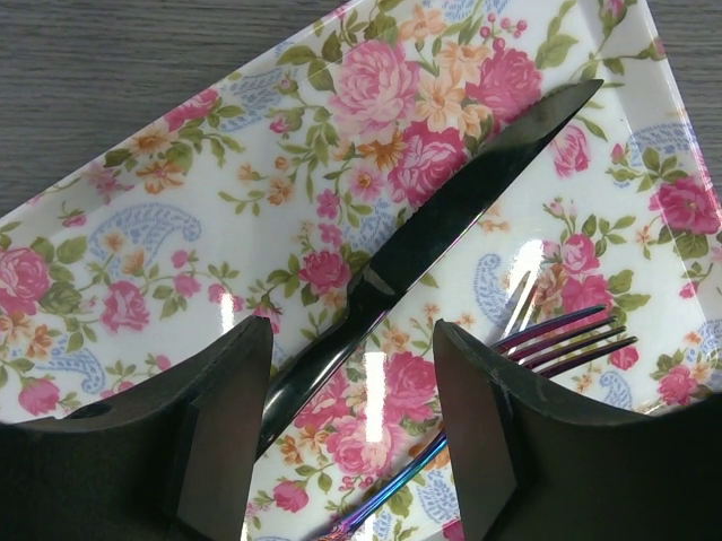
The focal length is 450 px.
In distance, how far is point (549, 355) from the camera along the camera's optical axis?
0.18 m

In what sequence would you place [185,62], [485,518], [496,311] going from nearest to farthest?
[485,518] → [185,62] → [496,311]

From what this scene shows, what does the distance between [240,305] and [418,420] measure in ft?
0.29

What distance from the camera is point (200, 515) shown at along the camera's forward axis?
0.08 metres

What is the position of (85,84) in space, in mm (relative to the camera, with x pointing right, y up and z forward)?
(-94, 63, 149)

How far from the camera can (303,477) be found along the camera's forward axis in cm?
18.6

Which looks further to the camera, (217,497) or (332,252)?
(332,252)

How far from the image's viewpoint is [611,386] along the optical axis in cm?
18.9

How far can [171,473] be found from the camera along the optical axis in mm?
67

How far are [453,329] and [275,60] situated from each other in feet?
0.33

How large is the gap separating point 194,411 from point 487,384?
55 mm

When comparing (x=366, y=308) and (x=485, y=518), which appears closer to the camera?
(x=485, y=518)

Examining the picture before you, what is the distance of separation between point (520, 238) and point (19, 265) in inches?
7.34

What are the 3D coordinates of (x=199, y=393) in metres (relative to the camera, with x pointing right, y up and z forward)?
(-0.030, -0.023, 0.082)

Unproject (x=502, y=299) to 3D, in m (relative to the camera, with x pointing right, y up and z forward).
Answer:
(0.056, -0.012, 0.177)

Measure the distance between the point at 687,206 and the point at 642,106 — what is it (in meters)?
0.04

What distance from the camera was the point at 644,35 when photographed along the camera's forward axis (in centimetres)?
14.7

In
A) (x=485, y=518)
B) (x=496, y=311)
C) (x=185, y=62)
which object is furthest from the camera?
(x=496, y=311)

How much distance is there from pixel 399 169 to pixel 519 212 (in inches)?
1.94

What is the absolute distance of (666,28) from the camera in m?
0.16

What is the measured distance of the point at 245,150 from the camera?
157 mm

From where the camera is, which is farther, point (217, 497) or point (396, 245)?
point (396, 245)

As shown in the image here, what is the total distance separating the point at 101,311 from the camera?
16.5cm
